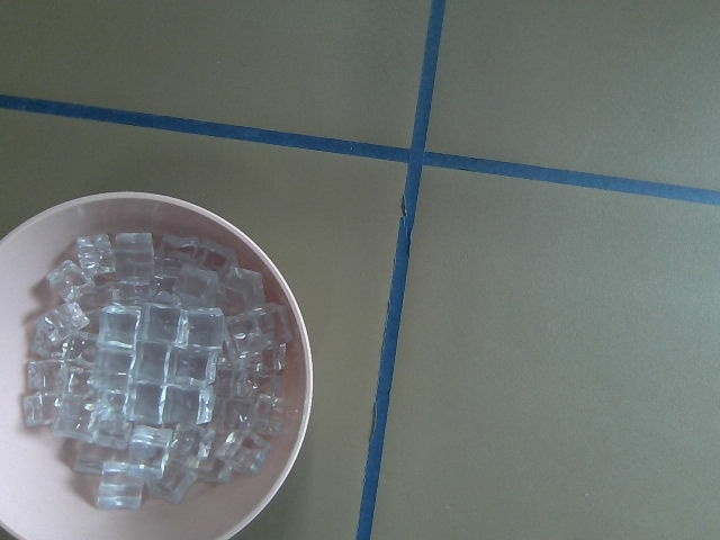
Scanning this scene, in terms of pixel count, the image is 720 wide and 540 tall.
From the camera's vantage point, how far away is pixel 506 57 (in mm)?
381

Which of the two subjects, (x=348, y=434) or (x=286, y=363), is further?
(x=348, y=434)

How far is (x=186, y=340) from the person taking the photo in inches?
12.60

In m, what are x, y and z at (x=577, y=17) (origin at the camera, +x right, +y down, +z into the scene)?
(0.159, -0.184, 0.381)

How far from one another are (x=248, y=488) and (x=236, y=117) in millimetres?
254

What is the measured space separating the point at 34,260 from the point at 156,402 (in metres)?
0.11

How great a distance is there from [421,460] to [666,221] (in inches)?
9.77

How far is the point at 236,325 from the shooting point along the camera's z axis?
1.056 ft

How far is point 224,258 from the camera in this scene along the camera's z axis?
33.4 cm

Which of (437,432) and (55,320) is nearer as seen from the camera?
(55,320)

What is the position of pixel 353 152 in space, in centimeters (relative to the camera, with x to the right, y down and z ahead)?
(-0.6, -8.5, 37.9)

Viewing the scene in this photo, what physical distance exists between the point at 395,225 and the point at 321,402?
0.453ft

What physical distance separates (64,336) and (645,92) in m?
0.43

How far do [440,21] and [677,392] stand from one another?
1.047 ft

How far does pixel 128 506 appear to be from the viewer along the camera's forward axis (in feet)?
1.06

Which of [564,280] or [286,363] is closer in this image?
[286,363]

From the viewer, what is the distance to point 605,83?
1.246 ft

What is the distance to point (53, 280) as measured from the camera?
1.067 feet

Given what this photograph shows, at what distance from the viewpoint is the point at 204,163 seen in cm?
38.0

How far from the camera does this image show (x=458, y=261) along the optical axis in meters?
0.38

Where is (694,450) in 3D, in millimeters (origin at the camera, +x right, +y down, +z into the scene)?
(239, 131, 372)
